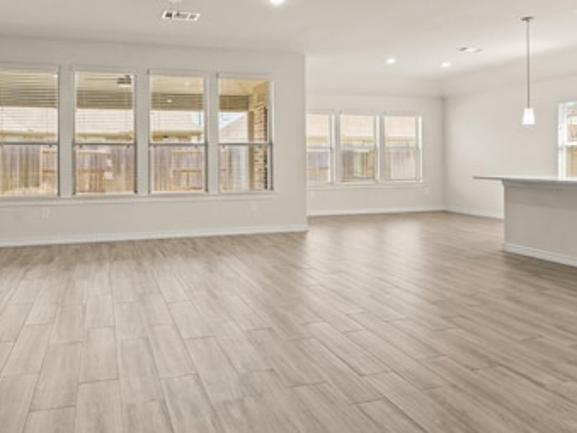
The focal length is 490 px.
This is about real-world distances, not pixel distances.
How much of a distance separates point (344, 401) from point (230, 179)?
552 centimetres

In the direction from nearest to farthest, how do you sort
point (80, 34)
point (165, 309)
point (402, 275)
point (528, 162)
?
point (165, 309) → point (402, 275) → point (80, 34) → point (528, 162)

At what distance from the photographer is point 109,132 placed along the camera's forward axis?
22.4ft

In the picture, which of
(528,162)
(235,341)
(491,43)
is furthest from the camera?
(528,162)

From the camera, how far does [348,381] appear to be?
2.71 metres

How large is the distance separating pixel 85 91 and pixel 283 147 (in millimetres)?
3132

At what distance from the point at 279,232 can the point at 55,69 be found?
4158 millimetres

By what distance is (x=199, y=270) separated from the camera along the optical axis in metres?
5.16

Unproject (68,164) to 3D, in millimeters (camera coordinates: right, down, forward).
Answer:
(-3110, -739, 6603)

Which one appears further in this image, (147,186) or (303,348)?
(147,186)

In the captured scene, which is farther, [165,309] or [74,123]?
[74,123]

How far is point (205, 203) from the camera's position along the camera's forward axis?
7467mm

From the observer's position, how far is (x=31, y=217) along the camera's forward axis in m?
6.50

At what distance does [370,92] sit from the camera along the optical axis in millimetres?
10494

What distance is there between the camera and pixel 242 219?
25.4ft

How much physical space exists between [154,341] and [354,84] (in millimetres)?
8201

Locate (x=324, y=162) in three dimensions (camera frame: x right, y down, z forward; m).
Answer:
(0.71, -1.16, 10.32)

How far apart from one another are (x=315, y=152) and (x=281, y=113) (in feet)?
8.44

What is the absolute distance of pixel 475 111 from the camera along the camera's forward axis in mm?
10434

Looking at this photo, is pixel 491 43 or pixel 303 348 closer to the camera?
pixel 303 348

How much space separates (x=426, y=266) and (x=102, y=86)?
4921 mm

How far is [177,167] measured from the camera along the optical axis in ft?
23.9

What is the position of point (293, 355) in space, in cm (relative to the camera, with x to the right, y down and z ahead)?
(1, 80, 303)
